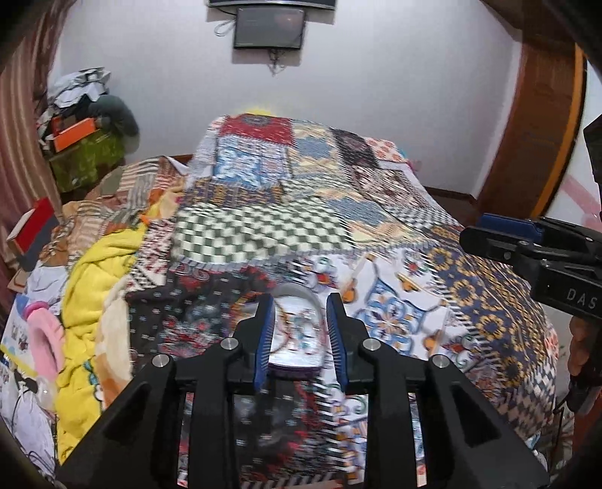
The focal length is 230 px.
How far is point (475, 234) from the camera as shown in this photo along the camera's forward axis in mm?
122

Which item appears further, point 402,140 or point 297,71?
point 402,140

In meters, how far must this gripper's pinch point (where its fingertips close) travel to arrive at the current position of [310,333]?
0.098

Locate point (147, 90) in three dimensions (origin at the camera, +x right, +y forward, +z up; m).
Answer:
(-1.003, 1.001, 0.983)

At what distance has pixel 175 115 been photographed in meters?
1.181

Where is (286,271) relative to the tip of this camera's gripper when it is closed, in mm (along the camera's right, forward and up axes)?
(-19, 155, -2)

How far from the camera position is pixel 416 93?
1246mm

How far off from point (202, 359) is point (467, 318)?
30.5cm

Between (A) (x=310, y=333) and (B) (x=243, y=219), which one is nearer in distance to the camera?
(A) (x=310, y=333)

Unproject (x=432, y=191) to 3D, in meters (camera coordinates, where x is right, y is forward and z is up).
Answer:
(1.210, 1.863, 0.470)

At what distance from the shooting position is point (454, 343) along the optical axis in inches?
8.43

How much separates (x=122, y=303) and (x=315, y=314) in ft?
0.819

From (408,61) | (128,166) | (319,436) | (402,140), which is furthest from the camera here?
(402,140)

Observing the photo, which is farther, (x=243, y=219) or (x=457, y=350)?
(x=243, y=219)

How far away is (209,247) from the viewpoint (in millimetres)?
297

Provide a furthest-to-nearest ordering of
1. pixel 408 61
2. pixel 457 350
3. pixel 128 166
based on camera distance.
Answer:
pixel 408 61, pixel 128 166, pixel 457 350

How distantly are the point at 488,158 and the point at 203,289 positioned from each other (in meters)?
2.476

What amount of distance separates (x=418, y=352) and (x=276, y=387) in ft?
0.544

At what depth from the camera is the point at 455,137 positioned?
4.901 feet

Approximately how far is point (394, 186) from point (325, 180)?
9.57 inches

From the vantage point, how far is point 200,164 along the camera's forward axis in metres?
0.560

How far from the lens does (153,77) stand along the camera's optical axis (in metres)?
0.954

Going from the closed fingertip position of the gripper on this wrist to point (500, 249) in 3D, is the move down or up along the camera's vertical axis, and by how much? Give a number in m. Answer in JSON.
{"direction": "up", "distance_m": 0.030}

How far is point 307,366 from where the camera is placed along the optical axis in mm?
182

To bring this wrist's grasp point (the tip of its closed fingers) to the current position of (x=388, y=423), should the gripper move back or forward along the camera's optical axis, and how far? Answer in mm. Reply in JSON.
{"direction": "back", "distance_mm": 88}

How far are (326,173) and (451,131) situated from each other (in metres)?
1.600

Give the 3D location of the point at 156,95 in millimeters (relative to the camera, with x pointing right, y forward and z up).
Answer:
(-938, 1047, 947)
